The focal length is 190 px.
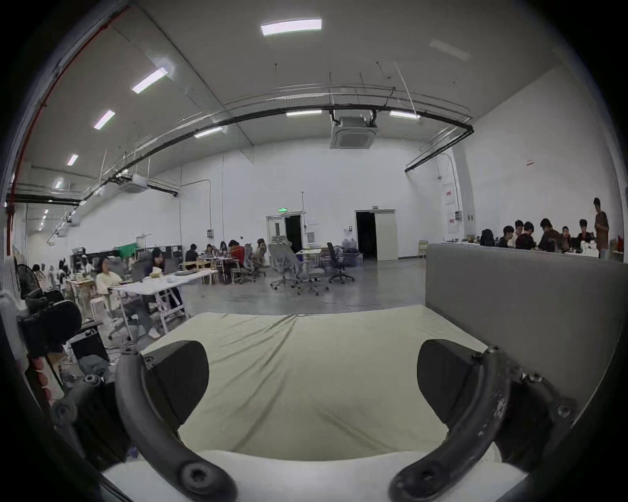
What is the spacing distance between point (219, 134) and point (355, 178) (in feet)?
18.426

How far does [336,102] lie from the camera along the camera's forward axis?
4315 mm

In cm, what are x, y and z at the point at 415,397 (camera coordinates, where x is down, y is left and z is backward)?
(54.9, -38.2, -48.7)

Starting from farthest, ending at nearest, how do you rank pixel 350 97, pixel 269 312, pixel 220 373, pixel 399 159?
pixel 399 159 > pixel 350 97 > pixel 269 312 > pixel 220 373

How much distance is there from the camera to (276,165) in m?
7.014

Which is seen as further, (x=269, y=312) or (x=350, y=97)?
(x=350, y=97)

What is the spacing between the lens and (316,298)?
3.429m

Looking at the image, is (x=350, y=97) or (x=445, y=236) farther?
(x=445, y=236)

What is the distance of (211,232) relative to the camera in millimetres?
7350

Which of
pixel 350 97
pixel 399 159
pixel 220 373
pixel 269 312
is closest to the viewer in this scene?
pixel 220 373

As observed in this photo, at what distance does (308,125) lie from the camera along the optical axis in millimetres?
5908

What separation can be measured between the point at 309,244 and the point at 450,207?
20.015 feet

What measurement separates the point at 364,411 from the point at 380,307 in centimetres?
243.3

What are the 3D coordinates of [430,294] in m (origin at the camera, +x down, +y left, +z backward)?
(0.344, -0.920, -1.264)

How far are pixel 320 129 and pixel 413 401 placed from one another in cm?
782.1

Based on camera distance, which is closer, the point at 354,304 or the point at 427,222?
the point at 354,304

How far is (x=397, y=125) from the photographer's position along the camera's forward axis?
5593 mm

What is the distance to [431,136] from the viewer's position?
5.852 metres

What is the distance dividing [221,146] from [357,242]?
6967 millimetres

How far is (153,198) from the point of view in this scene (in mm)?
7296

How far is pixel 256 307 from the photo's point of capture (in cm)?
306.0

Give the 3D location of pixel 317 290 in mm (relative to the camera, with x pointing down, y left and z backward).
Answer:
(822, -71, -3905)

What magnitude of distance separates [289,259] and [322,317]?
267.1 cm
